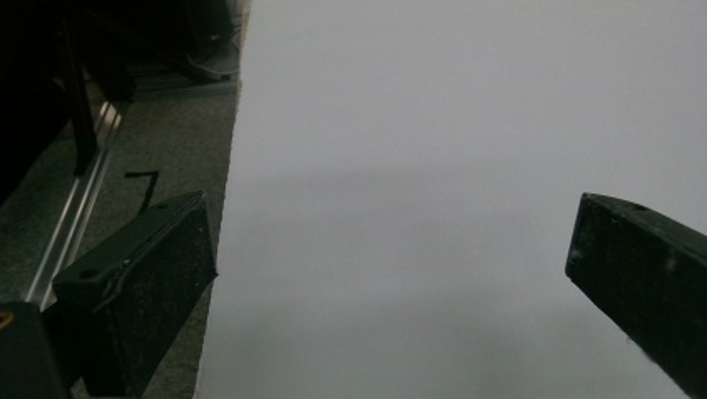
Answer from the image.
Estimate the camera's range to the spot at x=351, y=151. [millimetres] Answer in JSON.
Answer: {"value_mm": 188}
Work out how far the spot at x=306, y=241 is from the camera's viewpoint. [millimetres] Answer in JSON.
Answer: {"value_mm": 159}
Depth of the spot at x=243, y=164 from the viewer in millimetres? Answer in JSON.
Answer: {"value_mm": 185}
What's farther from the viewpoint: the spot at x=493, y=139 or the spot at x=174, y=129? Answer in JSON.
Answer: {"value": "spot at x=174, y=129"}
Tell me if the spot at x=512, y=211 is nearer to the camera than 200 millimetres. Answer in JSON.
Answer: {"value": true}
